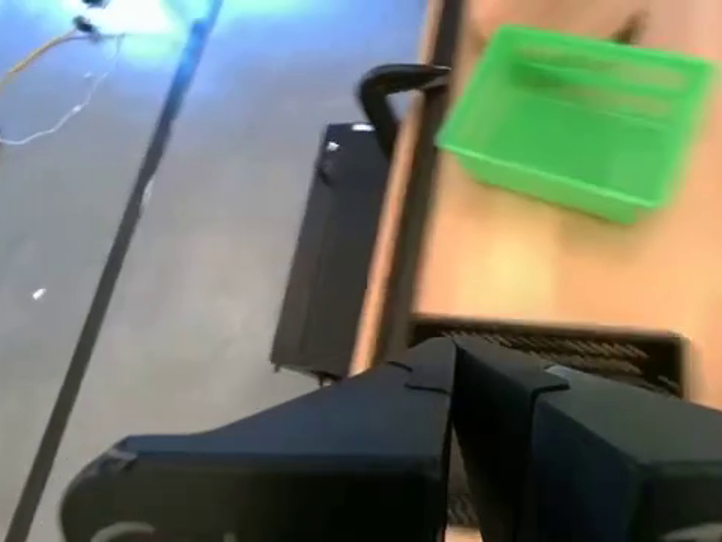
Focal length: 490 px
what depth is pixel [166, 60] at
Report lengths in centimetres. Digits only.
204.6
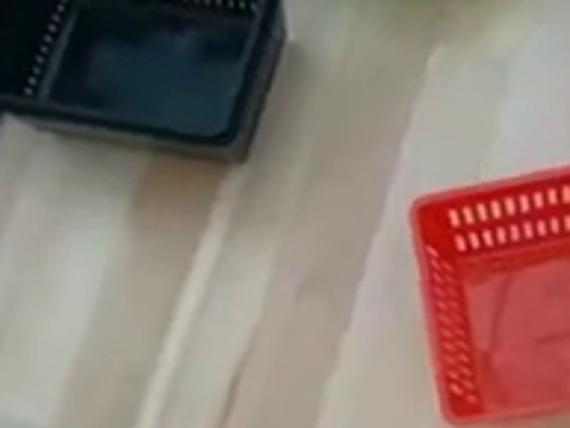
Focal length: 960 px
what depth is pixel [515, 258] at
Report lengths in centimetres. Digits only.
49.9
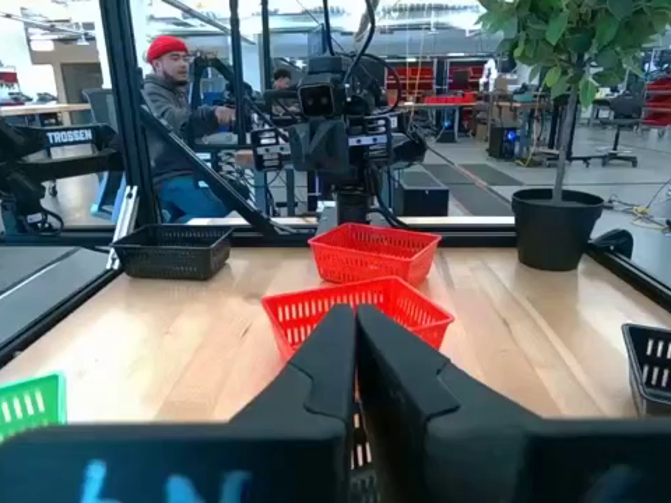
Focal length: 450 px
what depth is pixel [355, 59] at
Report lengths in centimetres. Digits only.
61.1
